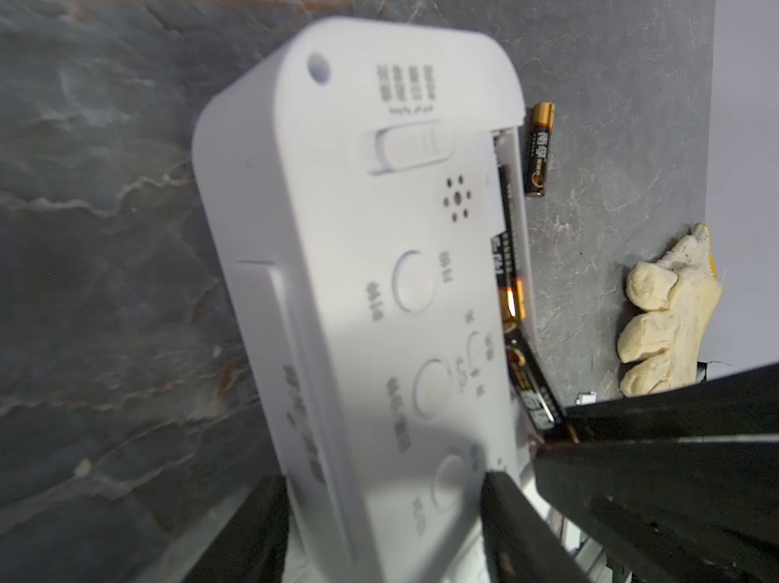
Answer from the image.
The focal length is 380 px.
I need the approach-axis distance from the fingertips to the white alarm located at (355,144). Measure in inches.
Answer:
0.2 in ahead.
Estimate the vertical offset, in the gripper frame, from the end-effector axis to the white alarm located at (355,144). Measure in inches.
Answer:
Move 3.1 in up.
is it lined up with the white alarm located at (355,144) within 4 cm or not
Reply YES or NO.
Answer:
NO
